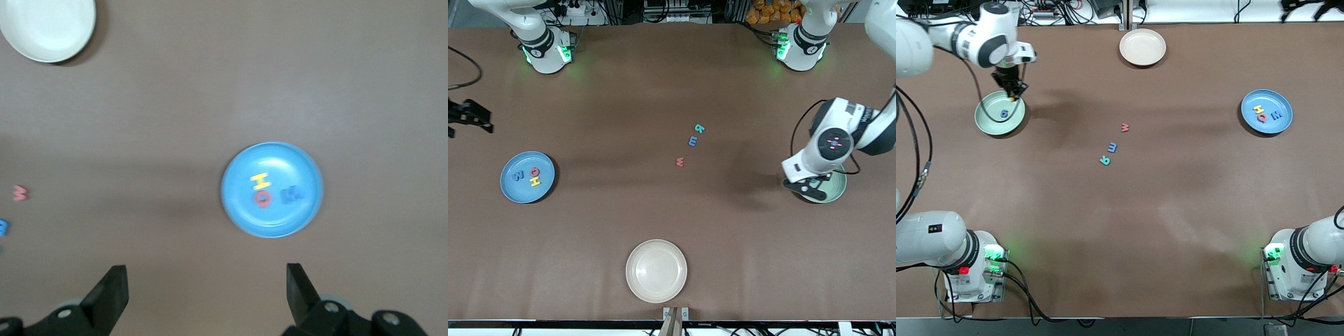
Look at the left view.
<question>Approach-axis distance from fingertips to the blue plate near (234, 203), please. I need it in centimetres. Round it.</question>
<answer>40 centimetres.</answer>
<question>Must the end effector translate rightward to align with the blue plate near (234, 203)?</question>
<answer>Yes.</answer>
